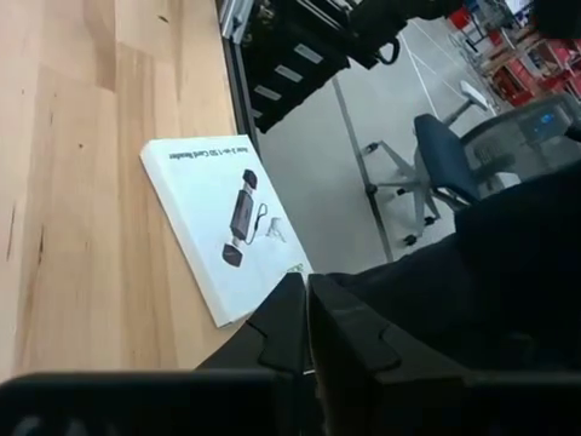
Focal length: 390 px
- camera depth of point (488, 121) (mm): 2268
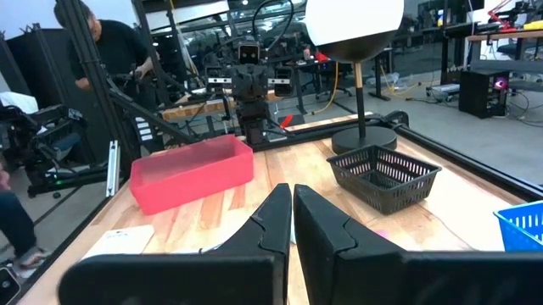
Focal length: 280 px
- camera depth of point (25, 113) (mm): 708
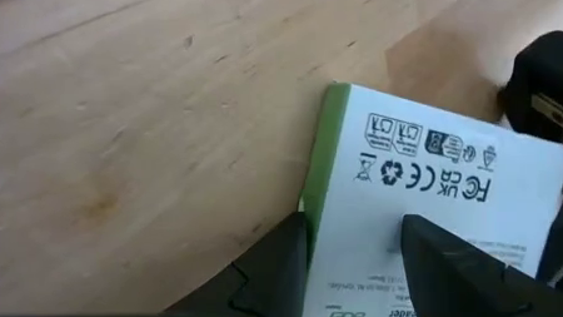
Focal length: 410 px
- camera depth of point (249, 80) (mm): 85
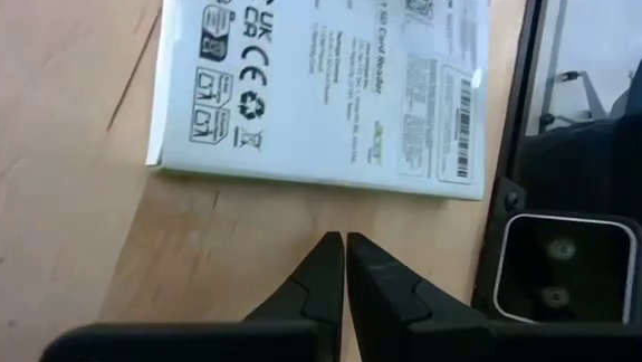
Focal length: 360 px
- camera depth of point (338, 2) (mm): 104
